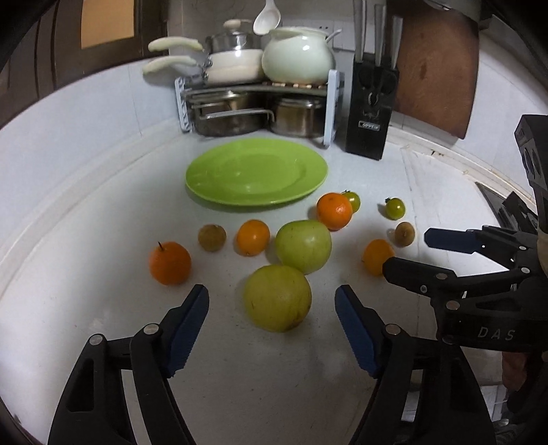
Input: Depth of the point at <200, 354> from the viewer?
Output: approximately 0.137 meters
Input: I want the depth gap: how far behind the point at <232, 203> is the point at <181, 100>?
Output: approximately 0.199 meters
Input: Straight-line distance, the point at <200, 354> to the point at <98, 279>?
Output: approximately 0.157 meters
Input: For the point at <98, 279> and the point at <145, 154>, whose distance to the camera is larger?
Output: the point at <145, 154>
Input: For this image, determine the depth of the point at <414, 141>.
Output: approximately 0.442 meters
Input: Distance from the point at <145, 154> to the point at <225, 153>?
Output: approximately 0.241 meters
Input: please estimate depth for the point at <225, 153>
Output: approximately 0.362 meters
